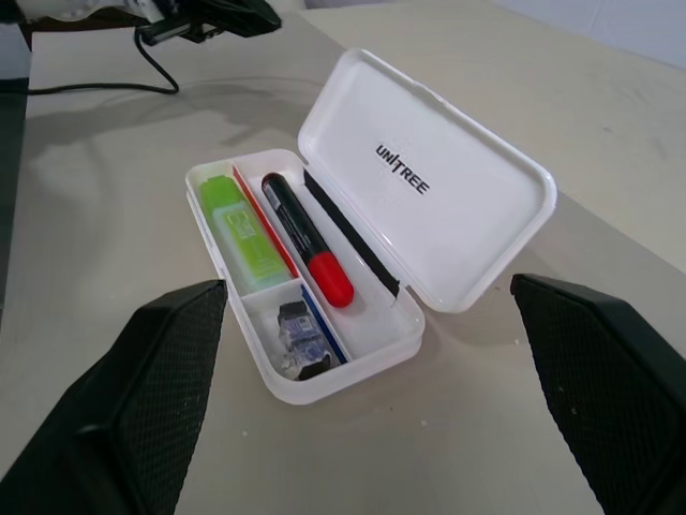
the case at (429, 193) further from lens than the green marker at (238, 227)
Yes or no?
Answer: No.
Tell me the distance between the camera and the red marker at (307, 241). A rough figure will do.
Answer: 10 in.
Need to know how much deeper point (626, 263) is than point (110, 366). A rough figure will do.
Answer: 9 in.
What's the z-distance of point (317, 178) from the camera? A rough figure will do.
Answer: 12 in.
Which is the closer of the two, point (234, 233) or point (466, 237)?
Answer: Point (466, 237).
